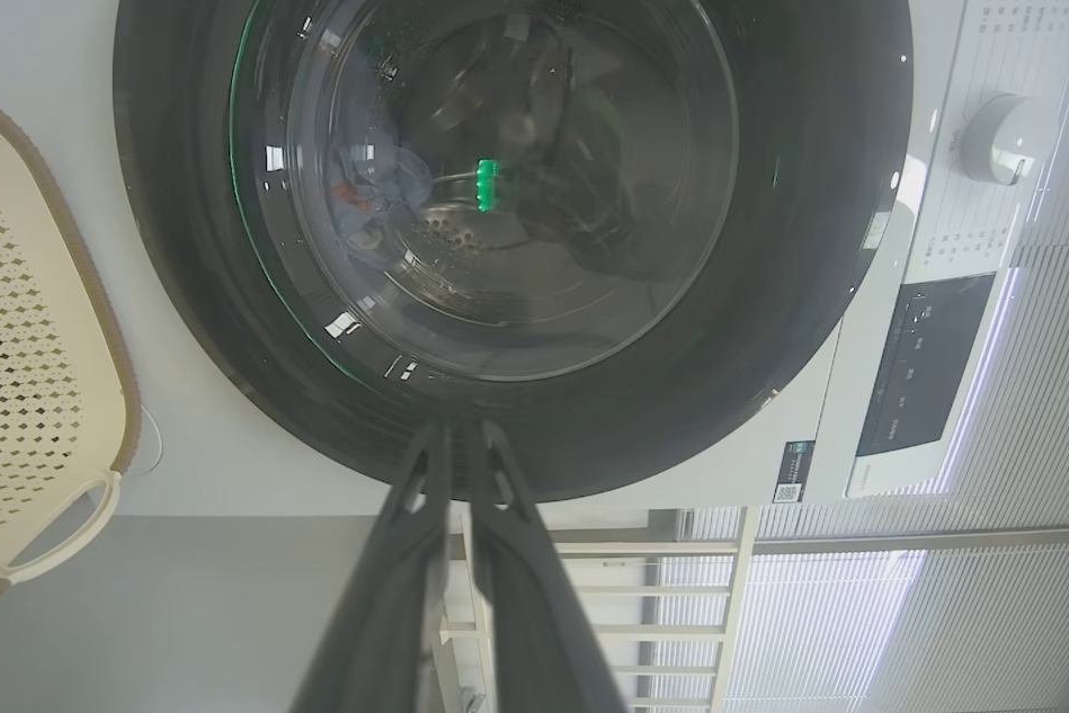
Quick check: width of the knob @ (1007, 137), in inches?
2.3 inches
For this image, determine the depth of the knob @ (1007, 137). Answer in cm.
36.2 centimeters
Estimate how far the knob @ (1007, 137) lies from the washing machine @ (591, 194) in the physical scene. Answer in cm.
28.5 centimeters
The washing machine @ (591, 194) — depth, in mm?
411 millimeters
